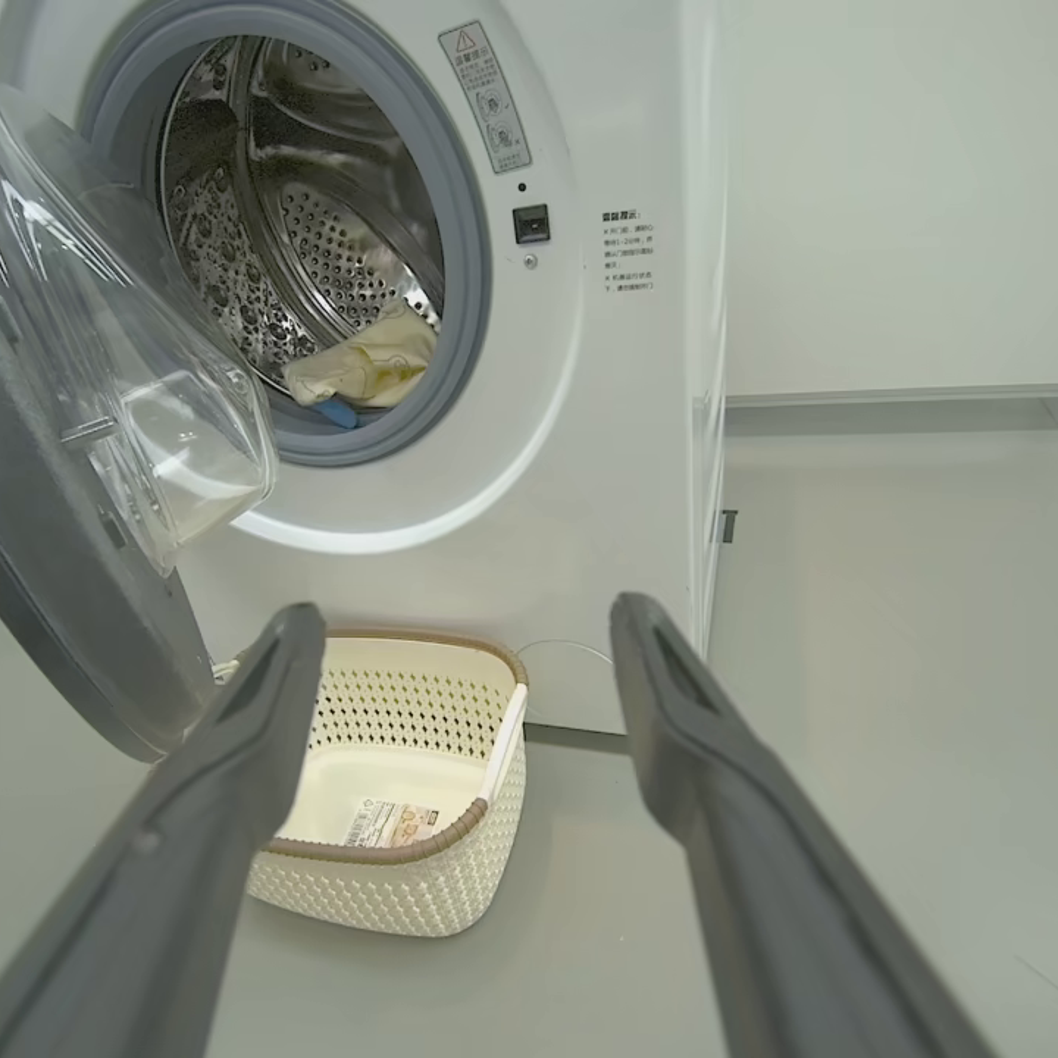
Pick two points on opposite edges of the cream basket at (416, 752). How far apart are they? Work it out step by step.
Physical size ≈ 22.9 cm
Endpoints: (358, 929), (455, 635)
Size in the image = √((455 - 358)² + (929 - 635)²) = 310 px
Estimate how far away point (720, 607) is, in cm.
77.8
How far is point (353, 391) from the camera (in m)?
0.601
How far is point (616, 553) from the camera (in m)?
0.517
